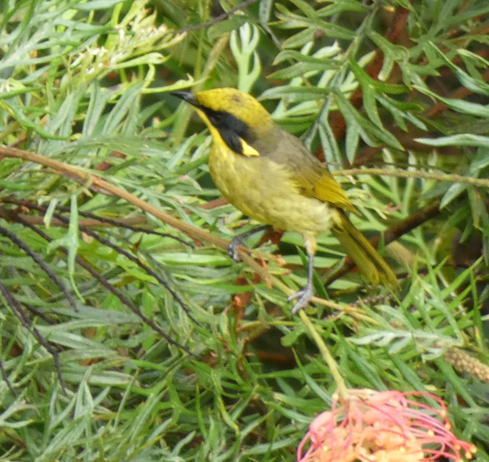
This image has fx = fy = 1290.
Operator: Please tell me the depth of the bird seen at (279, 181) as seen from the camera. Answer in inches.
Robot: 28.1 in
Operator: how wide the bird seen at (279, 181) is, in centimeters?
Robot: 6.7 cm
